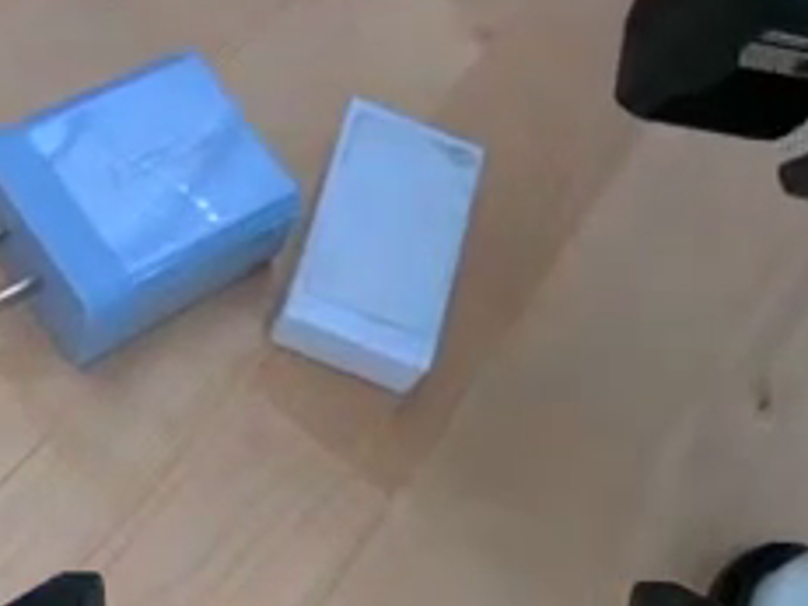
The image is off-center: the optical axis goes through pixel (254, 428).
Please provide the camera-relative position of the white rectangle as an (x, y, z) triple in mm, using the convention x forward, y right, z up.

(251, 26, 32)

